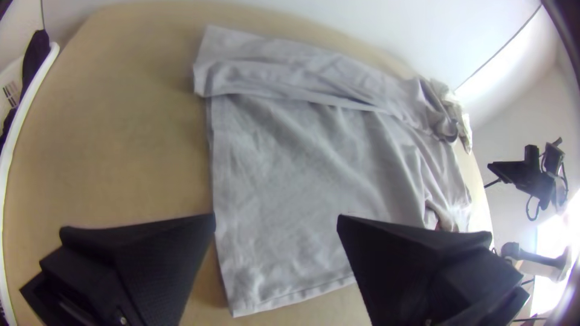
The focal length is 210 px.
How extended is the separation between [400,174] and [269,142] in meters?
0.20

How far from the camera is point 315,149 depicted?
246 mm

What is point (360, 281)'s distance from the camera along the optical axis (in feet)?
0.26

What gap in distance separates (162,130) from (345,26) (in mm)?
630

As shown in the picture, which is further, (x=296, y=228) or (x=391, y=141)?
(x=391, y=141)

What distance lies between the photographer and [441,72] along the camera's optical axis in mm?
689

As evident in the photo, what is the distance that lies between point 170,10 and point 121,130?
0.28m

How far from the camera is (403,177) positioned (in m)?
0.27

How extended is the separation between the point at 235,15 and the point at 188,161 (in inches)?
12.56

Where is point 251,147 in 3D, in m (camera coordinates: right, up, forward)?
(-0.025, 0.021, 0.217)

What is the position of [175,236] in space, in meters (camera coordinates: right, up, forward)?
(-0.037, -0.026, 0.068)

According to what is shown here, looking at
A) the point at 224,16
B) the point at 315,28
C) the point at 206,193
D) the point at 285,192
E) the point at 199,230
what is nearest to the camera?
the point at 199,230

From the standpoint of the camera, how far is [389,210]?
248 millimetres

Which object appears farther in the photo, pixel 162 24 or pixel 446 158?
pixel 446 158

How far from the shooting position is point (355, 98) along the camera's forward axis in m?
0.30

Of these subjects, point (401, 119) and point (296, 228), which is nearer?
point (296, 228)

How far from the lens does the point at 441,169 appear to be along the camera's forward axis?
0.33 meters

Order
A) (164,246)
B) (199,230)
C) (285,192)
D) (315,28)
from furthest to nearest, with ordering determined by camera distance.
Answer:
(315,28)
(285,192)
(199,230)
(164,246)

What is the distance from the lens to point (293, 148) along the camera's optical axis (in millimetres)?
236

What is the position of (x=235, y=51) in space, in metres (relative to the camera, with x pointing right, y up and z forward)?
(-0.058, 0.171, 0.270)

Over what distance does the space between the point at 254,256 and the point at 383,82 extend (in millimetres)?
404

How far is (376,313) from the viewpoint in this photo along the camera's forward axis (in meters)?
0.06

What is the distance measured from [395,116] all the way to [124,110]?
419mm
